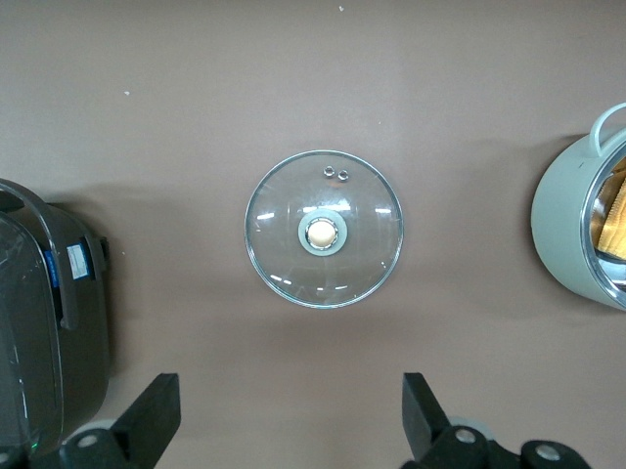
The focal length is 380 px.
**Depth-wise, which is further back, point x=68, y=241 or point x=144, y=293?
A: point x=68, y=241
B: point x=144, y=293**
B: point x=144, y=293

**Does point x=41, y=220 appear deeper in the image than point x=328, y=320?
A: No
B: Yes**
A: No

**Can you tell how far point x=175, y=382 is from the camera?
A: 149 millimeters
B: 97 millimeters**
A: 149 millimeters

